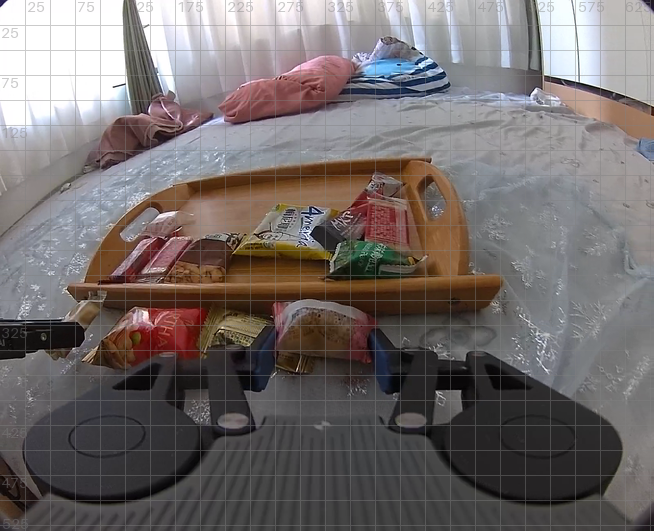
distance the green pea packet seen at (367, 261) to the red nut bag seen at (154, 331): 0.136 m
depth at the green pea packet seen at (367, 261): 0.188 m
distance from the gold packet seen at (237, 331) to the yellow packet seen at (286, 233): 0.102 m
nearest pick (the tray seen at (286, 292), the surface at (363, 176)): the tray seen at (286, 292)
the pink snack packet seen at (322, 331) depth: 0.134 m
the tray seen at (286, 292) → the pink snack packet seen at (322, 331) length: 0.059 m
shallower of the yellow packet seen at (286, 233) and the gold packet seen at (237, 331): the gold packet
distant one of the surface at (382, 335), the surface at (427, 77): the surface at (427, 77)
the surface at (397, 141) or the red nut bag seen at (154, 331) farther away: the surface at (397, 141)
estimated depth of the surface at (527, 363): 0.134 m
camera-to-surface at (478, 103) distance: 0.856 m
